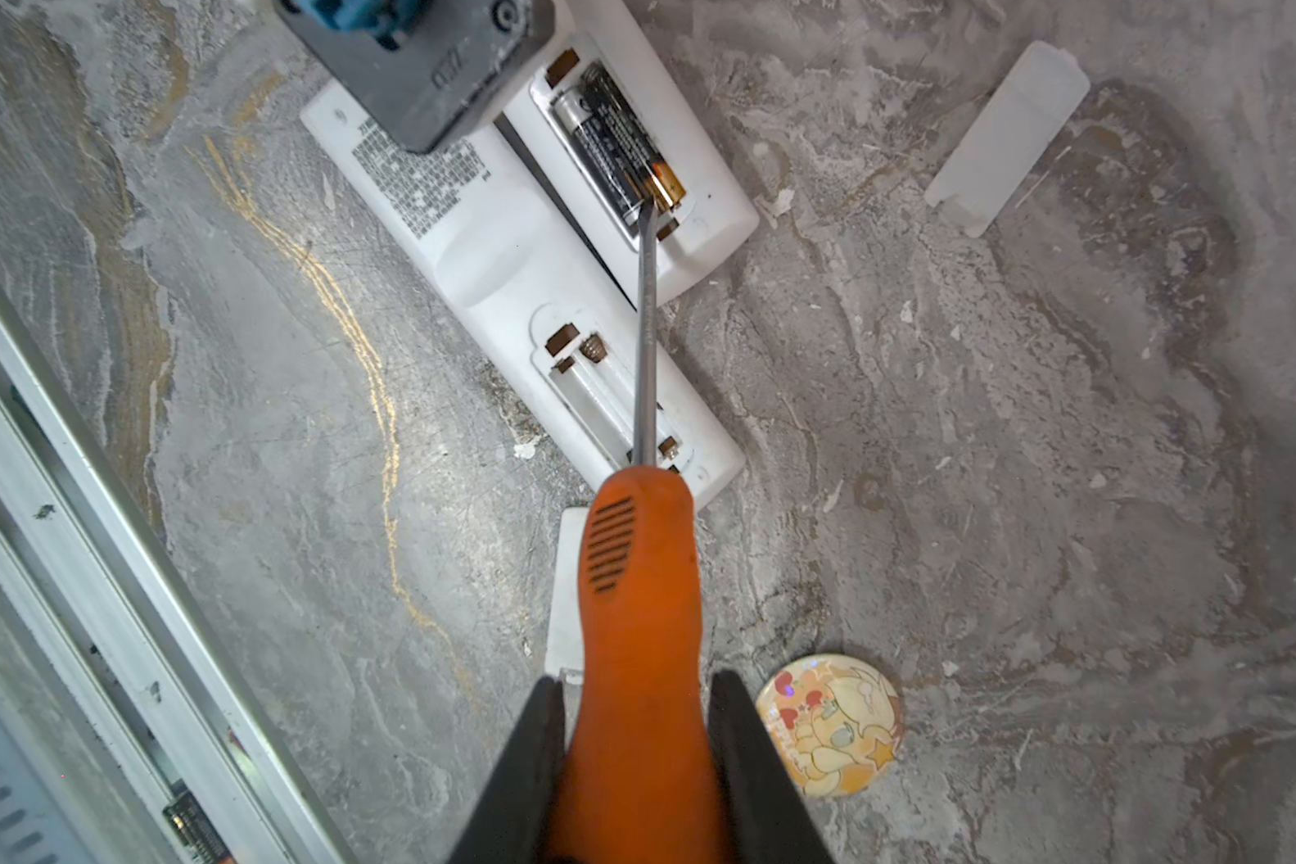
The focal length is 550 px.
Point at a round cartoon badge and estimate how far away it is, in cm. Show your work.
Position in the image: (829, 727)
Edges: (804, 657), (870, 784)
Size in pixels = √((870 − 804)² + (784 − 657)²) = 143 px
Real size ≈ 5.6 cm
Depth = focal length × real size ÷ size in pixels = 550 × 5.6 ÷ 143 = 21.5 cm
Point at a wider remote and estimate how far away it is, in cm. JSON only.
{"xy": [489, 269], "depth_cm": 18.0}
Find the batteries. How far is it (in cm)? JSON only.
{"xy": [612, 142], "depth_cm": 17.4}
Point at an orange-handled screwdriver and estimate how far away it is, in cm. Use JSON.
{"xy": [641, 592], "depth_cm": 7.9}
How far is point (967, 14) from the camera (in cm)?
18.8
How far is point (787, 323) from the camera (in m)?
0.20
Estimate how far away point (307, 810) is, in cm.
22.6
